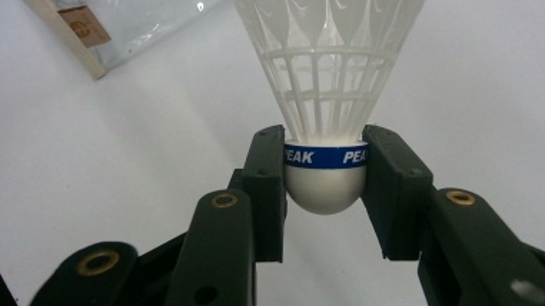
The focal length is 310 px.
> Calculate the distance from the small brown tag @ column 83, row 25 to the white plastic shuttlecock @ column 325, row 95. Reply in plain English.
My estimate is 20.3cm.
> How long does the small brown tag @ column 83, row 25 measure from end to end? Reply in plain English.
around 2.8cm
